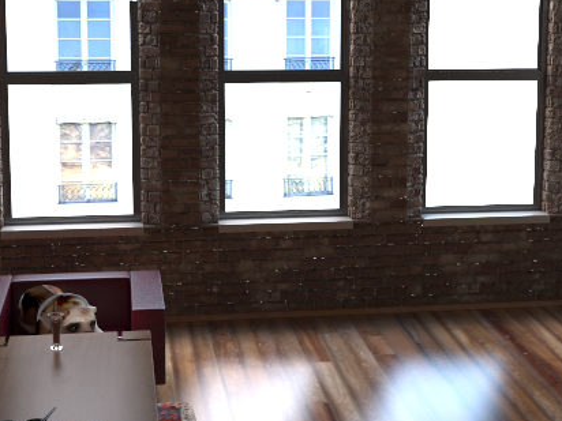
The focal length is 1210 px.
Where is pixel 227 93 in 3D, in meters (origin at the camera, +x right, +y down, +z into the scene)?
(-0.38, -0.82, 8.44)

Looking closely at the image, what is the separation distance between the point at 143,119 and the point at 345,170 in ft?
4.88

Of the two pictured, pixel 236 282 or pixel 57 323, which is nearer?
pixel 57 323

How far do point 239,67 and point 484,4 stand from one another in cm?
183

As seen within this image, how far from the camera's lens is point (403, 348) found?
7.96m

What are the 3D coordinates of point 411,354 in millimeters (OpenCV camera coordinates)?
(843, 931, 7830)

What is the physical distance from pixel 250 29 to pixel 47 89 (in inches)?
57.0

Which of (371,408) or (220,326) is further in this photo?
(220,326)

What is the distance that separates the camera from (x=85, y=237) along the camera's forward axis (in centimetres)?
835

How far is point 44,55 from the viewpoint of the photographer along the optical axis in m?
8.25

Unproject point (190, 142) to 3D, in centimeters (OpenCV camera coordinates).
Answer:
(-62, -47, 831)

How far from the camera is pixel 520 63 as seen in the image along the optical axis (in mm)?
8707

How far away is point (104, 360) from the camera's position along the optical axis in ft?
19.9

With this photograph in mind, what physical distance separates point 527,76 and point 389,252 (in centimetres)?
163

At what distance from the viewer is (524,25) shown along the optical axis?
8.65 m

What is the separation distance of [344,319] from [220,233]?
107 centimetres

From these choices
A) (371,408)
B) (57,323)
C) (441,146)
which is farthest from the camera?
(441,146)

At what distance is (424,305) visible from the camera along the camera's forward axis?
8786 mm

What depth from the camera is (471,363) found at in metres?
7.67

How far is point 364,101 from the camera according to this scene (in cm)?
844

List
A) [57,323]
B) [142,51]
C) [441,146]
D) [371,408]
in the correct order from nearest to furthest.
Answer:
1. [57,323]
2. [371,408]
3. [142,51]
4. [441,146]

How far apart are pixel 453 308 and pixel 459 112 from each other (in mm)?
1430

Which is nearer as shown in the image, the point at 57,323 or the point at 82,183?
the point at 57,323
